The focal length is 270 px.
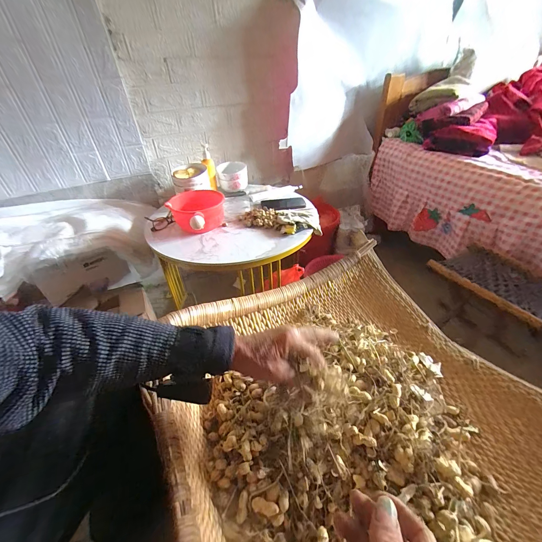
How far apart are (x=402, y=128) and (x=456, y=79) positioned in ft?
1.143

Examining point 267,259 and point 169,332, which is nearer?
point 169,332

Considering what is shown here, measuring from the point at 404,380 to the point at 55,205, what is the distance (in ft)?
4.052

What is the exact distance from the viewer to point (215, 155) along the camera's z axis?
114.3cm

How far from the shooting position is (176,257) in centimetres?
74.4

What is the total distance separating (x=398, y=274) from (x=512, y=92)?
3.515 feet

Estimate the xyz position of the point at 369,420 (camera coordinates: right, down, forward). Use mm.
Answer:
(159, 242, 431)

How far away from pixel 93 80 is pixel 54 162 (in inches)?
12.02

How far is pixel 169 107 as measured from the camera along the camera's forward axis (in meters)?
0.962

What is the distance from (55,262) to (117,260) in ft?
0.725

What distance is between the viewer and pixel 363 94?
132.3cm

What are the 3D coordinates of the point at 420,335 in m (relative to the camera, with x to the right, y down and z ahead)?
(0.351, 0.152, 0.627)

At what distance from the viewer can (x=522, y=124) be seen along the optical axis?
1198mm

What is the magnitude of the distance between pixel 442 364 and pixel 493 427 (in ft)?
0.419

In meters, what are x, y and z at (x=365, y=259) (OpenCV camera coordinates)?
(0.280, -0.034, 0.789)

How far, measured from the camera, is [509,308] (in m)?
0.719

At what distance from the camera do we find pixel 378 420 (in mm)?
426

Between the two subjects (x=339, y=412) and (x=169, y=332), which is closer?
(x=169, y=332)

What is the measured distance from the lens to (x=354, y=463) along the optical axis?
1.312ft

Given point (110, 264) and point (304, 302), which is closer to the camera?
point (304, 302)

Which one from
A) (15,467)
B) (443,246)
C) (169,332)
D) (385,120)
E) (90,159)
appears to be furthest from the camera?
(385,120)

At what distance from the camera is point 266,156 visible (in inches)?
47.17

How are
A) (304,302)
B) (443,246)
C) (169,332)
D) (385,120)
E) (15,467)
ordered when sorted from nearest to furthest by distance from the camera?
1. (169,332)
2. (15,467)
3. (304,302)
4. (443,246)
5. (385,120)
